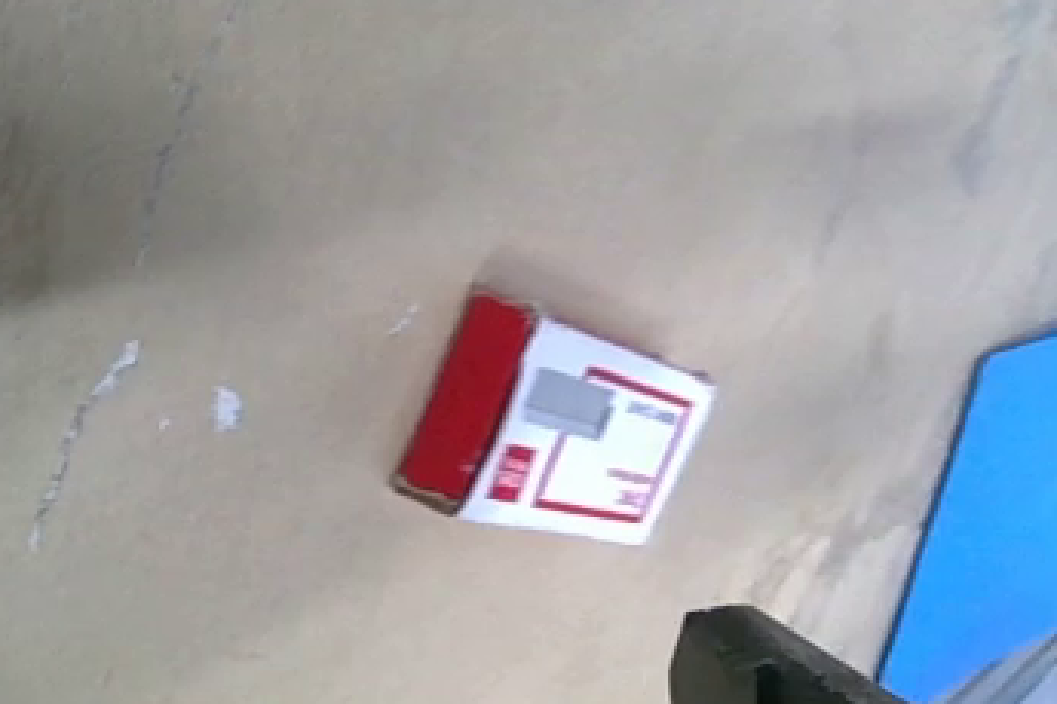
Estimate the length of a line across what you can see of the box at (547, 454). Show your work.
Real span: about 3.5 cm
Opposite edges: (518, 525), (595, 339)
Span in pixels = sqrt((595 - 518)^2 + (525 - 339)^2) = 201 px
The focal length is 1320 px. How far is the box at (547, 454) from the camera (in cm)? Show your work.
Distance from the camera = focal length * real span / span in pixels = 1320 * 3.5 / 201 = 23.0 cm
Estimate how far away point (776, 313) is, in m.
0.314
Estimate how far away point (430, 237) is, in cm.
21.1
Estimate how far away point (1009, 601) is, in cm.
55.7
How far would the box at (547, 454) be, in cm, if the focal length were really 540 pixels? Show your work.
Distance from the camera = focal length * real span / span in pixels = 540 * 3.5 / 201 = 9.4 cm
